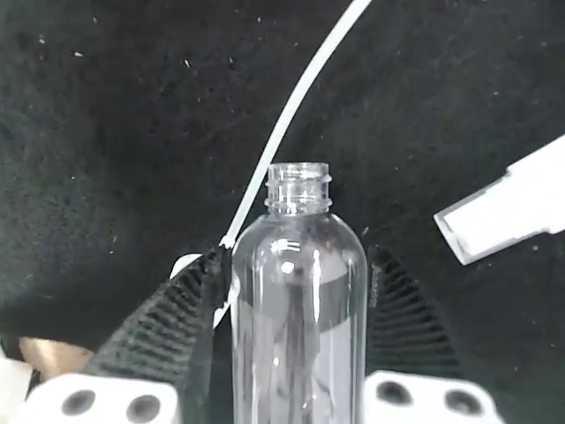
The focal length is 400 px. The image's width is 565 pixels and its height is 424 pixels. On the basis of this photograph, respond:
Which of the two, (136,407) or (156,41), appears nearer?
(136,407)

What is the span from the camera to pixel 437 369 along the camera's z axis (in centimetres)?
8.4

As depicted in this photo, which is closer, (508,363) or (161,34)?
(161,34)

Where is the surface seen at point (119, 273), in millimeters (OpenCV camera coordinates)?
(-58, 25, 149)

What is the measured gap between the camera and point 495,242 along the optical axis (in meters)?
0.124

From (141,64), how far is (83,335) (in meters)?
0.110

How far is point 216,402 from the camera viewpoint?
163 millimetres

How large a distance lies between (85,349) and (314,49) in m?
0.146

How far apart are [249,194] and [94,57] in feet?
0.204

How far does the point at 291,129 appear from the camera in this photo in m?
0.123

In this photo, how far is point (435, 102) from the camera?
115 millimetres

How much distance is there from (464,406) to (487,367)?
0.084 m

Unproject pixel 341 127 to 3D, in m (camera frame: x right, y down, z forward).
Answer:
(0.019, -0.024, 0.121)

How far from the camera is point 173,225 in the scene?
139mm

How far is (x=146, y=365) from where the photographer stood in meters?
0.086

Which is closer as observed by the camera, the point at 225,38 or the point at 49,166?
the point at 225,38

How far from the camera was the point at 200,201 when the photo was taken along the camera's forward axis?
135 mm

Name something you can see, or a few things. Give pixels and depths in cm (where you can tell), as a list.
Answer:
- thin white spray tube (300,97): 11.9 cm
- clear bottle (297,291)
